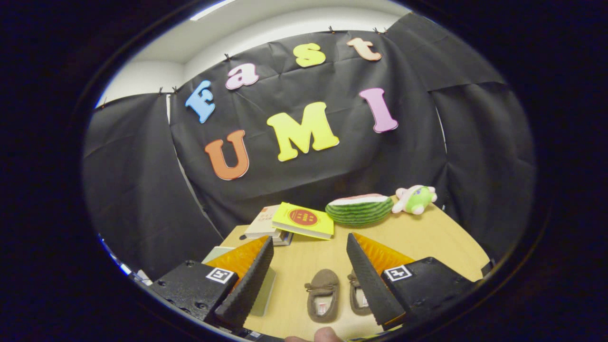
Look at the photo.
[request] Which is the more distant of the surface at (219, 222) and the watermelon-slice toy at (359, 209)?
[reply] The surface at (219, 222), by depth.
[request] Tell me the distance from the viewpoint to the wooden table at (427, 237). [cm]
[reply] 41 centimetres.
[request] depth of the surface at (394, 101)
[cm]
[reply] The surface at (394, 101) sits about 74 centimetres away.
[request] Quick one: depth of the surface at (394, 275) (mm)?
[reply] 61 millimetres from the camera.
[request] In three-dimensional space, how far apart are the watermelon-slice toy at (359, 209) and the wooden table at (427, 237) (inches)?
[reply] Just about 13 inches.
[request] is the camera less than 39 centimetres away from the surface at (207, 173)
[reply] no
